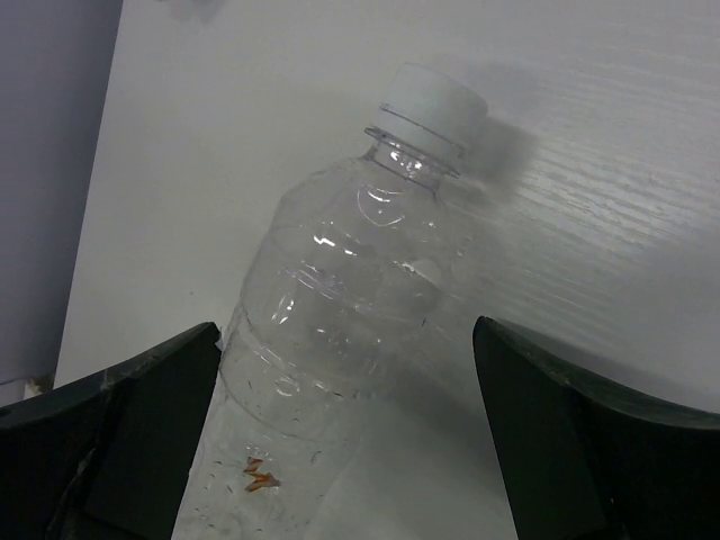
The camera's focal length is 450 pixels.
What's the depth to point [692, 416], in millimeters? around 68mm
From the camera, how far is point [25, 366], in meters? around 0.39m
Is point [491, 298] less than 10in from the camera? yes
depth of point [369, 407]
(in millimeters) around 178mm
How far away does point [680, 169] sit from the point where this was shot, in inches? around 5in
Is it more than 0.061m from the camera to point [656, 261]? yes
